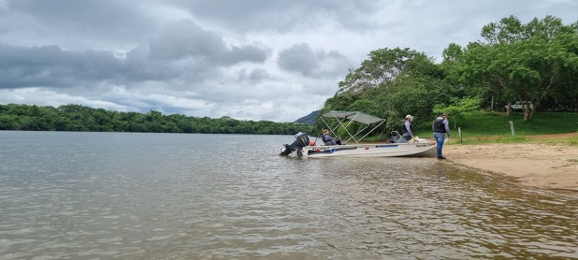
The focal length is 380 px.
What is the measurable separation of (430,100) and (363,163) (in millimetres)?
32203

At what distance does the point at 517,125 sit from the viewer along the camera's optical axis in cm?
4603

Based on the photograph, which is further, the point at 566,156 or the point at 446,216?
the point at 566,156

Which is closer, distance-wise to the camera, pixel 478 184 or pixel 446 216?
pixel 446 216

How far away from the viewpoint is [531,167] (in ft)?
50.2

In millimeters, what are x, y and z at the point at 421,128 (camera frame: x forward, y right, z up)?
(52750, 18591, 266)

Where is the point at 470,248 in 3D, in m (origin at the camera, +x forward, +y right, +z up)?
(5.68, 2.74, -1.78)

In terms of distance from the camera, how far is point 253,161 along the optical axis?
24.2 meters

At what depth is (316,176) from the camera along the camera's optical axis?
15234mm

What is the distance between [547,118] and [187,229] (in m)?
57.4

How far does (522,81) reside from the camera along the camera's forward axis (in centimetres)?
4544

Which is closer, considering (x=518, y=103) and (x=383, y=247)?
(x=383, y=247)

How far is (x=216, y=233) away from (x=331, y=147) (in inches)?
752

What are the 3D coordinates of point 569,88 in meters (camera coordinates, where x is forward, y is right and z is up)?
(49.31, 36.70, 5.43)

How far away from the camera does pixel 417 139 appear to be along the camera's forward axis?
24.2 meters

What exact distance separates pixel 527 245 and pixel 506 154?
58.0 feet

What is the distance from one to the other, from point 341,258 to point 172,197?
6.58m

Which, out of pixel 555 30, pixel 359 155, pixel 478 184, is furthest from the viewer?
pixel 555 30

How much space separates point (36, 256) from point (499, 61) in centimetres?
4923

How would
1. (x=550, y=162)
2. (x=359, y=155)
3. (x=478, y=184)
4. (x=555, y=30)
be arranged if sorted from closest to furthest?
(x=478, y=184) < (x=550, y=162) < (x=359, y=155) < (x=555, y=30)

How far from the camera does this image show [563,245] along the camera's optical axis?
223 inches

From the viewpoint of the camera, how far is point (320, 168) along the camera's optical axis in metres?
18.8

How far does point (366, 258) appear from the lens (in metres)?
5.30
